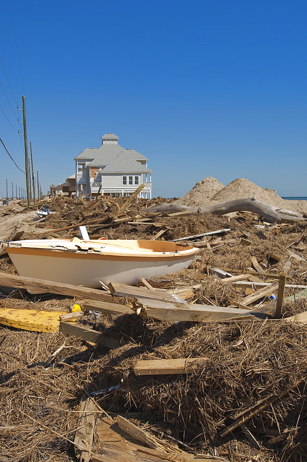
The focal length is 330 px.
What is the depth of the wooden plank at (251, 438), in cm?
310.5
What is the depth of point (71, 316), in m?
4.973
